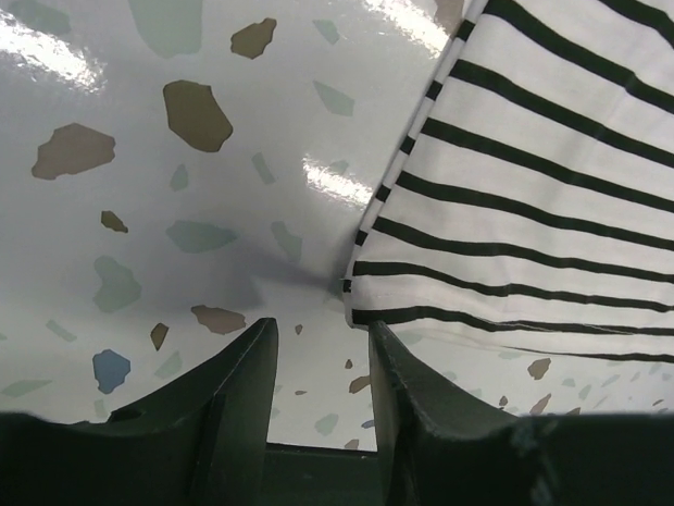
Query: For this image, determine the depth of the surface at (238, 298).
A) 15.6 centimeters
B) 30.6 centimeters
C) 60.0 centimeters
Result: A) 15.6 centimeters
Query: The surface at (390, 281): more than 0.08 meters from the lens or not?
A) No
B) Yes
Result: B) Yes
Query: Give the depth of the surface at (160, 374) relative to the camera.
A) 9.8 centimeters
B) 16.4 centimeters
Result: B) 16.4 centimeters
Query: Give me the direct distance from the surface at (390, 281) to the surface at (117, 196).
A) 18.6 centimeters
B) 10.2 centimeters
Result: B) 10.2 centimeters
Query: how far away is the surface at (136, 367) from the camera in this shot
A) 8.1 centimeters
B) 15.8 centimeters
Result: B) 15.8 centimeters
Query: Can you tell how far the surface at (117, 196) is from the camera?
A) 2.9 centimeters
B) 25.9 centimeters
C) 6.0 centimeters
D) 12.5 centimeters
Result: D) 12.5 centimeters
